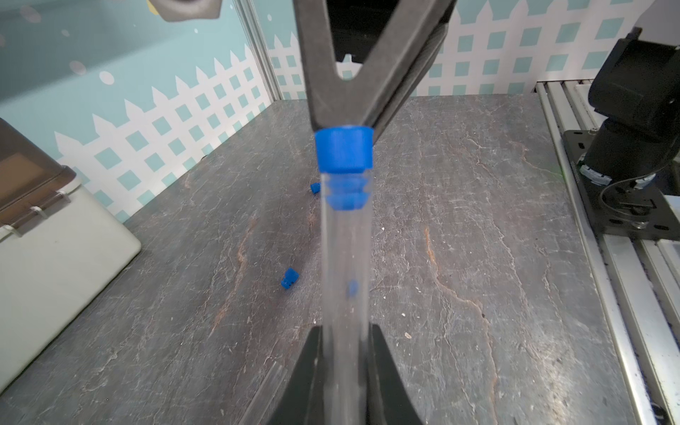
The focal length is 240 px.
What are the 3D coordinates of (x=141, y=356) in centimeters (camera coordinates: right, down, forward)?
(-22.7, 15.7, 26.4)

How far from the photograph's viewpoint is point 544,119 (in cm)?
43.8

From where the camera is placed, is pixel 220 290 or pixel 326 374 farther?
pixel 220 290

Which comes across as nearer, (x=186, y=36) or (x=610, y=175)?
(x=610, y=175)

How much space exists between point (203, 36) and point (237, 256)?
56.5cm

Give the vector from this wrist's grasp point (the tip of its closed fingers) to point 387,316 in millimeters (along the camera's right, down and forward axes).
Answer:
(45, 56, 150)

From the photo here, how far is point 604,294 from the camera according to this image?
226 millimetres

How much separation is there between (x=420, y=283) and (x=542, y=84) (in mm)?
558

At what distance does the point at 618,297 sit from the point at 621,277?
0.02m

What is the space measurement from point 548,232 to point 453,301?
0.476ft

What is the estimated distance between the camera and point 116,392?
24.3 cm

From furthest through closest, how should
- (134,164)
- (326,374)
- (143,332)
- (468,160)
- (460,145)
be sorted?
(134,164) > (460,145) > (468,160) > (143,332) > (326,374)

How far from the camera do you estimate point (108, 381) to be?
0.25 metres

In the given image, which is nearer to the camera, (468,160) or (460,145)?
(468,160)

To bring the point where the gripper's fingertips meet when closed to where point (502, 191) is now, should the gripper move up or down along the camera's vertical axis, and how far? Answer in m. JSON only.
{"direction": "up", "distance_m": 0.069}

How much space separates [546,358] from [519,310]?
3.9 centimetres

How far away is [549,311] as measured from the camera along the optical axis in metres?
0.22

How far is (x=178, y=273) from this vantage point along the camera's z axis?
1.113 feet

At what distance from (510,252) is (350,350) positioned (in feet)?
0.91

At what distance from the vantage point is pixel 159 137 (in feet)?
1.76

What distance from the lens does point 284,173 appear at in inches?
18.54

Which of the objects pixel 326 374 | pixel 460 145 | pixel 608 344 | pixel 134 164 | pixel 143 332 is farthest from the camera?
pixel 134 164

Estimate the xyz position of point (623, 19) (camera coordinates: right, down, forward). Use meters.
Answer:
(0.514, -0.322, 0.435)

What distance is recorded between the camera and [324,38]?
6.6 cm

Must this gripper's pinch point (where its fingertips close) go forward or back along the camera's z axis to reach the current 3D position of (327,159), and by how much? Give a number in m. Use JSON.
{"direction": "back", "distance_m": 0.036}

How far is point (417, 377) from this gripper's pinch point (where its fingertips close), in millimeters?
155

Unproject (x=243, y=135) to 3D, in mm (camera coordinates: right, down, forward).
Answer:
(-270, -177, 639)
